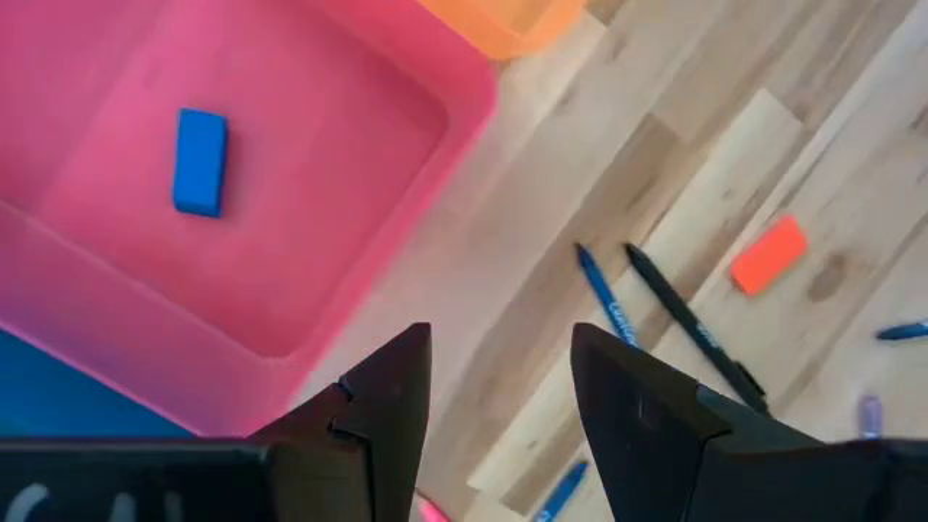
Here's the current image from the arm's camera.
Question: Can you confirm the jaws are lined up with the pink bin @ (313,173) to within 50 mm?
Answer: No.

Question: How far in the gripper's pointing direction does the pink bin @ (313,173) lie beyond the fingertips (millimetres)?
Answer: The gripper's remaining advance to be level with the pink bin @ (313,173) is 144 mm.

